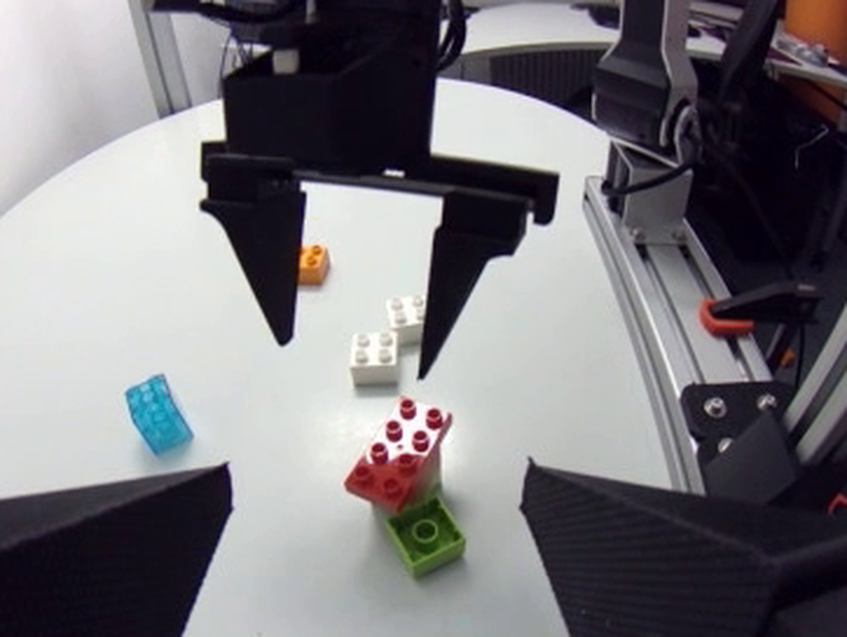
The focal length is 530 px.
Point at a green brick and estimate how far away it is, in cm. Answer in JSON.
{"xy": [427, 535], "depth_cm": 27.1}
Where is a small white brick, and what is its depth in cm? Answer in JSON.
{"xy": [375, 345], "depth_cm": 37.0}
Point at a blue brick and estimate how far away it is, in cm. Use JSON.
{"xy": [160, 425], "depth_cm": 33.2}
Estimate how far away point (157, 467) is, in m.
0.34
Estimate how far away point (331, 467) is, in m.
0.32
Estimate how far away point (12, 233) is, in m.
0.66
